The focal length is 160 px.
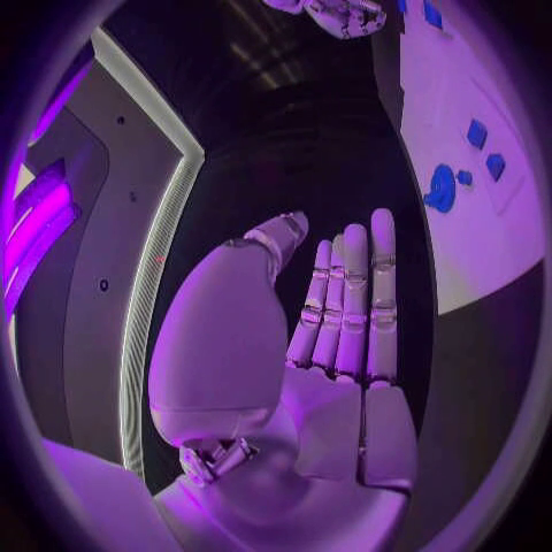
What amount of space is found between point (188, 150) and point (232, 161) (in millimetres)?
883

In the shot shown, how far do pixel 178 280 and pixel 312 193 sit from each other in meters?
1.008

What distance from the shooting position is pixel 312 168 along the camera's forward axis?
740 mm

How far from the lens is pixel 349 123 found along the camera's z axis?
27.99 inches

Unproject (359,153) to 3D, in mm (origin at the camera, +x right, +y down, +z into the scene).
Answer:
(418, -501, 640)

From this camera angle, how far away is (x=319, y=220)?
2.154 ft

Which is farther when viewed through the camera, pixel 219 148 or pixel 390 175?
pixel 219 148

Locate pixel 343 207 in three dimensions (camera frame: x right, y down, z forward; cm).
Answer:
(28.5, -23.8, 61.9)

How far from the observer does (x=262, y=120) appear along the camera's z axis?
109.9cm

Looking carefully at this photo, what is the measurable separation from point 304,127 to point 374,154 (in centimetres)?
50.5

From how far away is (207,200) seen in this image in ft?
3.622

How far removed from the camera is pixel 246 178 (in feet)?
3.124

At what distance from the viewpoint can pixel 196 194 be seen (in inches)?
48.63

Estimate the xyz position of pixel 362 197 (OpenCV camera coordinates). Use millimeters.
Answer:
(371, -274, 588)

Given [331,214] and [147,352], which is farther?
[147,352]

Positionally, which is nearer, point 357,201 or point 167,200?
point 357,201

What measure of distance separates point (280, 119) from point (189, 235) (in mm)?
1028

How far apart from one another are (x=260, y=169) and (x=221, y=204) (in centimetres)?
32.9

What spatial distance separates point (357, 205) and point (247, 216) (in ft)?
1.880

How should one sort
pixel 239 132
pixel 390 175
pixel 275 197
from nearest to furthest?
pixel 390 175, pixel 275 197, pixel 239 132

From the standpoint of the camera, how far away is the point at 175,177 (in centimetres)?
130.3

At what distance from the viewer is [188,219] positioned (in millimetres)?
1175

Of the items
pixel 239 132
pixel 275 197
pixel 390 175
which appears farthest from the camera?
pixel 239 132
